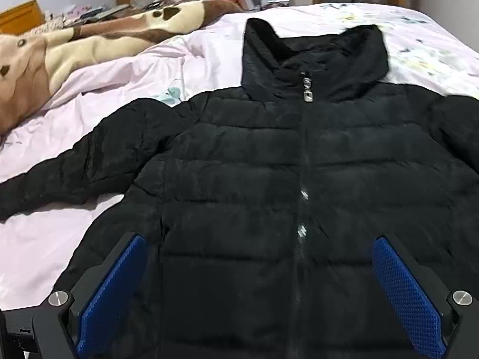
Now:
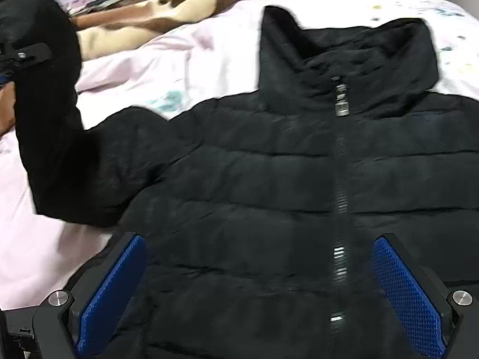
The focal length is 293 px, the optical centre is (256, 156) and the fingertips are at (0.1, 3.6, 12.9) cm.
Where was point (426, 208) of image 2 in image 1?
[371, 159]
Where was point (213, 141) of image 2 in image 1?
[207, 120]
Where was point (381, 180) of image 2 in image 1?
[337, 143]
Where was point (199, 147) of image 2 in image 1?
[197, 123]
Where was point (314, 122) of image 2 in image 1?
[286, 106]
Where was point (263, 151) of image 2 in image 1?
[246, 125]
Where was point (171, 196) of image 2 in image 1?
[177, 157]
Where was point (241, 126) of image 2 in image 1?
[229, 109]
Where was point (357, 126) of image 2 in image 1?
[319, 107]
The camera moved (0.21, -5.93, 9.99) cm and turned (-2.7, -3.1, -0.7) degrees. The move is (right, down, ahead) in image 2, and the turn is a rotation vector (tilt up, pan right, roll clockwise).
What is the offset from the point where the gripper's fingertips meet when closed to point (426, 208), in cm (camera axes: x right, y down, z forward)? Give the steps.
Same point in image 1: (371, 159)
Lens distortion: too large to triangulate
Depth by eye ≈ 24.1 cm
Right of the camera ≈ 16.0 cm
Down from the camera ≈ 4.9 cm
From the fingertips = (right, down, depth) - fingertips = (16.0, 4.9, 24.1) - (0.1, 3.6, 12.9) = (15.9, 1.3, 11.2) cm
Between the fingers? no
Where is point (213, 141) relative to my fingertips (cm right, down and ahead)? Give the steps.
Same point in image 1: (207, 120)
Lens distortion: small
With the camera's turn undone = (207, 120) rotated by (2.7, 3.1, 0.7) degrees = (223, 106)
Shift in y = 106 - 141 = -35 px
Pixels from centre = 106 - 156 = -50 px
Depth = (focal length · move down - pixels from centre · move ahead) / shift = (293 · (-5.93) - (-50) · 9.99) / (-35) = (-1737.49 - (-499.5)) / (-35) = -1237.99 / (-35) = 35.4 cm
Right of the camera = (x - centre x) · depth / focal length = (213 - 256) · 35.4 / 293 = -5.2 cm
Down from the camera = (y - centre y) · depth / focal length = (141 - 156) · 35.4 / 293 = -1.8 cm
From the fingertips = (right, down, depth) - fingertips = (-5.2, -1.8, 35.4) - (0.1, 3.6, 12.9) = (-5.3, -5.4, 22.5) cm
Between the fingers? no
